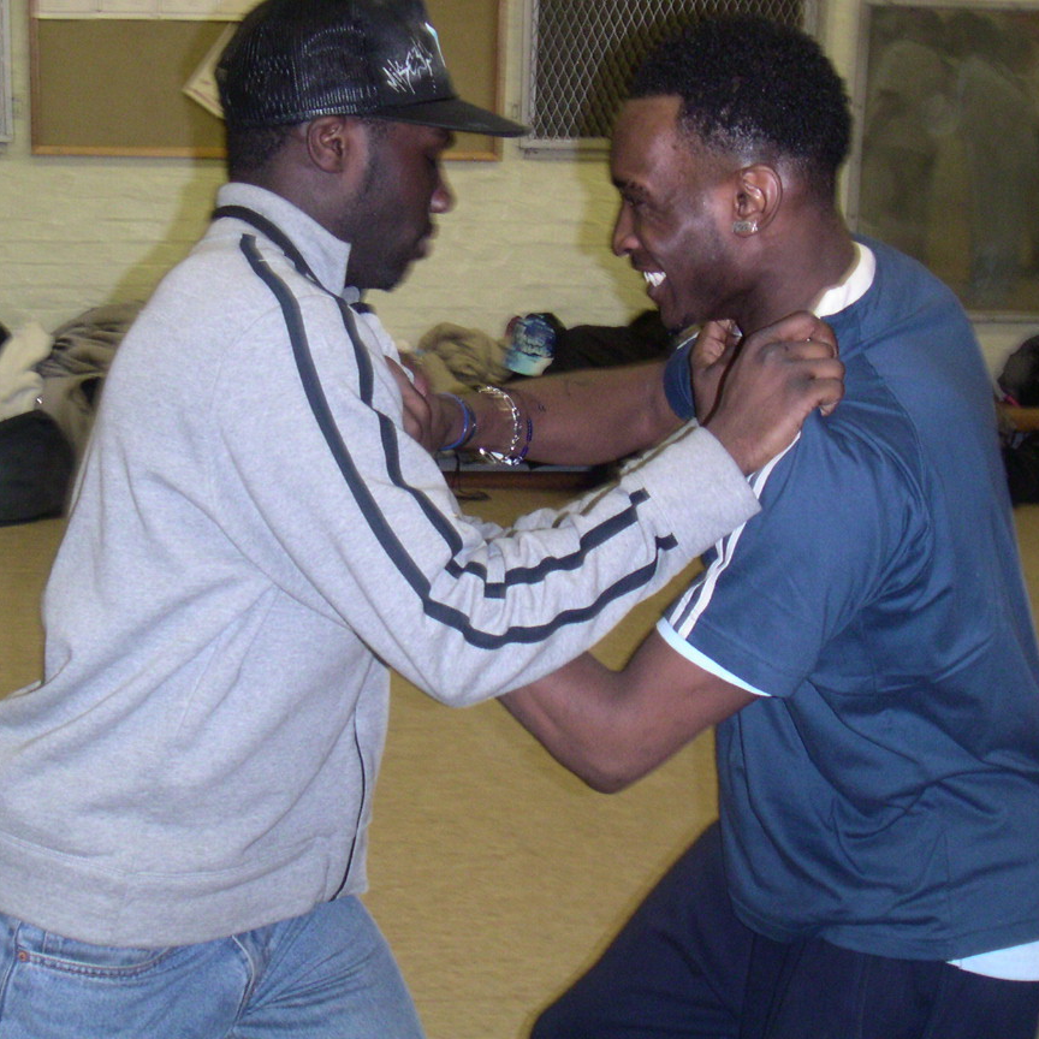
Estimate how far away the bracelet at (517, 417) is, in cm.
158.0
